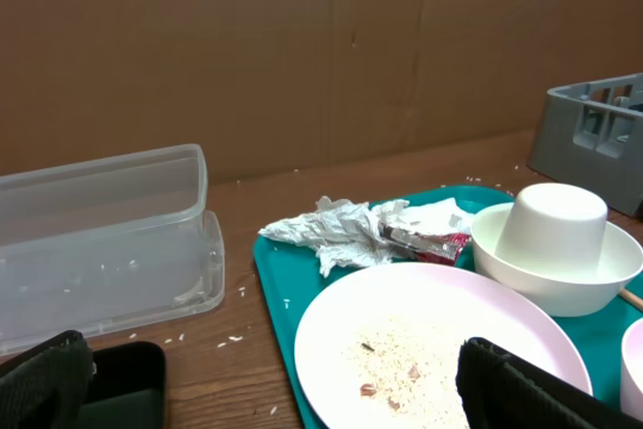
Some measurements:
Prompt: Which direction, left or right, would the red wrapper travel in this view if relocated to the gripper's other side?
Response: Left

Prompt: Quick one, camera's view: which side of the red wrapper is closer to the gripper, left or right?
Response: Left

